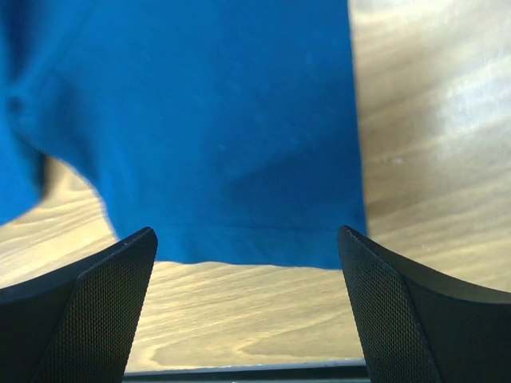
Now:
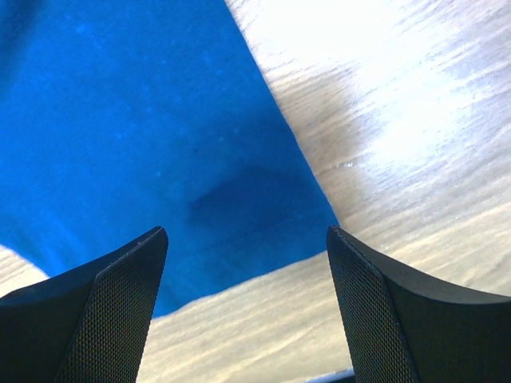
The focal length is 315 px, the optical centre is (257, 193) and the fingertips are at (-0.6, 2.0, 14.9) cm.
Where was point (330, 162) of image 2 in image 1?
[387, 152]
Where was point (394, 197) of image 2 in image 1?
[443, 199]
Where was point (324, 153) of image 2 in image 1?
[384, 141]
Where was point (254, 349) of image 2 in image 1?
[283, 322]
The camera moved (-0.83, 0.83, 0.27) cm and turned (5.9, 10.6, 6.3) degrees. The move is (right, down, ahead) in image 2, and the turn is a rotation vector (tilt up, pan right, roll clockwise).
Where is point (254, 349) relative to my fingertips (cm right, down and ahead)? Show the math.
Same point in image 1: (283, 322)
Lens distortion: small, but the shift is too small to rely on once the turn is undone
Depth ≈ 20.1 cm
Right of the camera = (x - centre x) * depth / focal length = (254 - 257) * 20.1 / 315 = -0.2 cm
Down from the camera = (y - centre y) * depth / focal length = (349 - 193) * 20.1 / 315 = 10.0 cm
From the fingertips = (right, down, depth) - fingertips = (-0.2, 10.0, 20.1) - (-0.6, 2.0, 14.9) = (0.4, 8.0, 5.2) cm
Is that point where the fingertips would close? no
